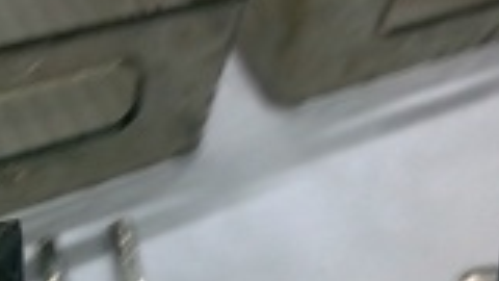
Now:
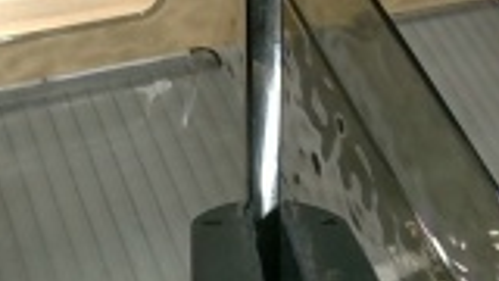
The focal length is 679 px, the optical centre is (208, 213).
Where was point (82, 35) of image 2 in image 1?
out of view
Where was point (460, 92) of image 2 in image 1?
out of view
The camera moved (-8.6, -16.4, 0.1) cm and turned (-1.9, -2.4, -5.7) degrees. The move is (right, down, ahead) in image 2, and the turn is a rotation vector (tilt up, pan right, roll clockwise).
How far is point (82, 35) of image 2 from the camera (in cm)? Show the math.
In image 1: out of view, so can't triangulate
Estimated depth: about 30.6 cm
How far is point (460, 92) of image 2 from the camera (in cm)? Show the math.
In image 1: out of view, so can't triangulate
Estimated depth: about 36.2 cm
